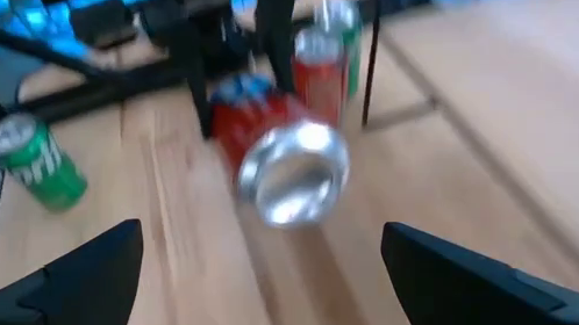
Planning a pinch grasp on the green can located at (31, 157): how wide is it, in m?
0.059 m.
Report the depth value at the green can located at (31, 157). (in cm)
41.8 cm.
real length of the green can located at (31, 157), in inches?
5.1 in.
